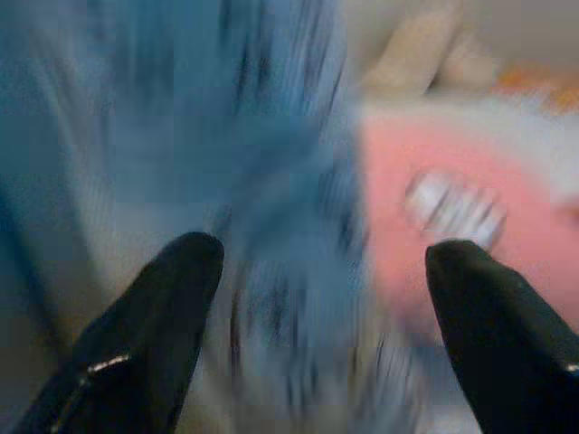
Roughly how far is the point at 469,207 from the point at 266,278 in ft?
1.030

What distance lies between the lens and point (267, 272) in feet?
0.395

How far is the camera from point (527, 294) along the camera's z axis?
2.73 inches

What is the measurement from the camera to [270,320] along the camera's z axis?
125 mm

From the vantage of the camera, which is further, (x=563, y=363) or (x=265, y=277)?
(x=265, y=277)

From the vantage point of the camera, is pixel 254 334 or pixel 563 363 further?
pixel 254 334

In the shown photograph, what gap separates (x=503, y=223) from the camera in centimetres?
36.4

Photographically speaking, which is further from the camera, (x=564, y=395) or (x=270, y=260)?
(x=270, y=260)

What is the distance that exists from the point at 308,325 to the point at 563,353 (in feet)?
0.266

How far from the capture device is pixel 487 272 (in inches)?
3.04

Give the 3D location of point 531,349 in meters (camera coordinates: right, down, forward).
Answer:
(0.039, 0.022, 0.061)

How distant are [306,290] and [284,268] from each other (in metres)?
0.011

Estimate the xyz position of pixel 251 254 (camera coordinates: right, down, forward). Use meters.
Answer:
(-0.013, 0.012, 0.118)

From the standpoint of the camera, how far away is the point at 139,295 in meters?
0.069

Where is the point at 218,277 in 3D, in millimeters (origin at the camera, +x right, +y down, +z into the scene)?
(-21, 16, 102)

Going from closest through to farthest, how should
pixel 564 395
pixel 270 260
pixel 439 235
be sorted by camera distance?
pixel 564 395, pixel 270 260, pixel 439 235

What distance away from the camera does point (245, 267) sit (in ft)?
0.390

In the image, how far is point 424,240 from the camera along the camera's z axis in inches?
12.92

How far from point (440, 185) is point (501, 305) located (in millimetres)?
347

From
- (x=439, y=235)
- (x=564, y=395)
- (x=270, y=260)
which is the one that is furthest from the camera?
(x=439, y=235)

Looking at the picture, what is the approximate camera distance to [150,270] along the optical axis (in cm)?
7.8
